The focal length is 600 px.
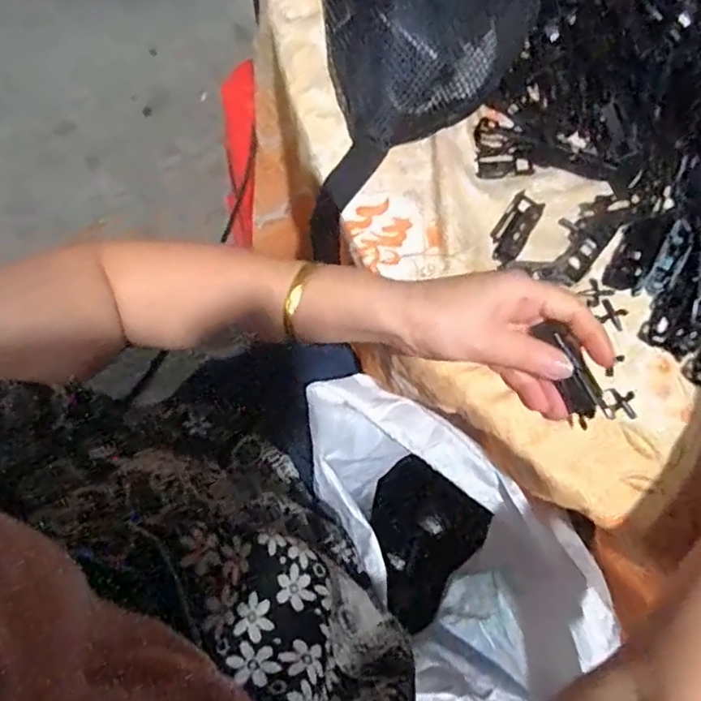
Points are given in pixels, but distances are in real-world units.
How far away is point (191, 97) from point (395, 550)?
0.98 m

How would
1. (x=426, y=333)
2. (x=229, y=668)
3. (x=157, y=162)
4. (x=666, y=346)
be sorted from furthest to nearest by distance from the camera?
(x=157, y=162) → (x=666, y=346) → (x=426, y=333) → (x=229, y=668)

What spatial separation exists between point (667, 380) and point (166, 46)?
1305 millimetres

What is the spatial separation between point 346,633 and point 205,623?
135 mm

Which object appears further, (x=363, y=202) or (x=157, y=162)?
(x=157, y=162)

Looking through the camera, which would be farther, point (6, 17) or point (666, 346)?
point (6, 17)

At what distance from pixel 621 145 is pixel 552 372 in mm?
172

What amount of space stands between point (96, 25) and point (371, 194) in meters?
1.24

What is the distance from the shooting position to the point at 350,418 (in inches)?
23.08

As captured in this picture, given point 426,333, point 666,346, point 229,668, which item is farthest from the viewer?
point 666,346

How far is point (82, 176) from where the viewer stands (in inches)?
49.97

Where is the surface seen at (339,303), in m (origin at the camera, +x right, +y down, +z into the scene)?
(-0.007, -0.028, 0.365)

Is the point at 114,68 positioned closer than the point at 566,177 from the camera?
No

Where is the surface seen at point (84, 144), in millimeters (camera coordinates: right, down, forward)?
(-556, -432, 1263)

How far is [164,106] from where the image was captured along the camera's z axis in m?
1.26

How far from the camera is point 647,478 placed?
1.220 ft

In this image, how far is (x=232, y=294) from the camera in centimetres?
39.9

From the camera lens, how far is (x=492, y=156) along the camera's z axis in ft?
1.37

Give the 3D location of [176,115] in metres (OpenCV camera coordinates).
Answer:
(-0.363, -0.490, 1.258)

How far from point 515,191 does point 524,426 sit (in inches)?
6.29

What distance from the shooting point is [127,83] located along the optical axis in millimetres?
1305

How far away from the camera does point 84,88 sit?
1299 mm

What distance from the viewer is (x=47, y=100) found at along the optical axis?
1.29 m
